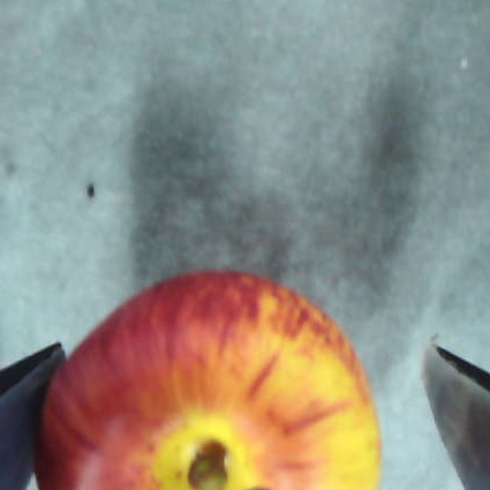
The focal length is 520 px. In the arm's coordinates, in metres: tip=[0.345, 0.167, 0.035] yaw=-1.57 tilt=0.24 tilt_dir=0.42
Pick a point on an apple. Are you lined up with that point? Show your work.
Apple: at (217, 389)
Spot straight below the gripper: (250, 358)
Gap right in the picture ≈ -0.003 m
Gap up in the picture ≈ 0.008 m (measured in the arm's xy plane; from this camera angle, the point appears below the landing spot)
Picture right, in the arm's axes = (cos(yaw), sin(yaw)) = (cos(-1.57), sin(-1.57)) = (0.001, -1.000)
Picture up, in the arm's axes = (-sin(yaw), cos(yaw)) = (1.000, 0.001)
Move = gap right × picture right + gap up × picture up = -0.003 × (0.001, -1.000) + 0.008 × (1.000, 0.001) = (0.008, 0.003) m
Target = tip + move = (0.345, 0.167) + (0.008, 0.003) = (0.353, 0.170) m
Distance to move = √(0.008² + 0.003²) = 0.009 m
Lined up (within 0.02 m)? 0.009 < 0.02, so yes
